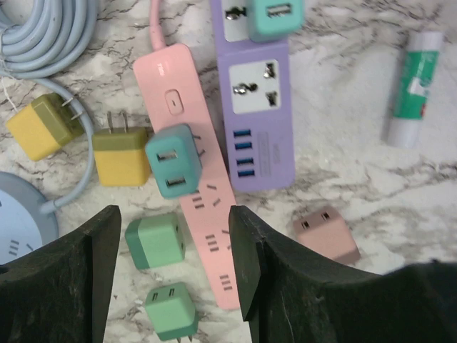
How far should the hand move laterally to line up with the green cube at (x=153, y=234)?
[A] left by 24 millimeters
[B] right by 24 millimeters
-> [A] left by 24 millimeters
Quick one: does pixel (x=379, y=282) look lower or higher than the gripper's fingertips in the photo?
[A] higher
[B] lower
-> [B] lower
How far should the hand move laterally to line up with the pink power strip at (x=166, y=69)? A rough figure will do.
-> Left by 9 millimeters.
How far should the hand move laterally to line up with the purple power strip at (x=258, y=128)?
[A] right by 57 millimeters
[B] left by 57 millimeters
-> [A] right by 57 millimeters
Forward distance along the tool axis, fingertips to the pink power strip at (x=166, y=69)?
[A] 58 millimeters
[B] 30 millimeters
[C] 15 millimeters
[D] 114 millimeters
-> [D] 114 millimeters
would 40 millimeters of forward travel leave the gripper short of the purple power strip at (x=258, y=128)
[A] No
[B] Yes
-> [B] Yes
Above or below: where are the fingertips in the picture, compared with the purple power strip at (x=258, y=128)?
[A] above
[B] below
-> [B] below
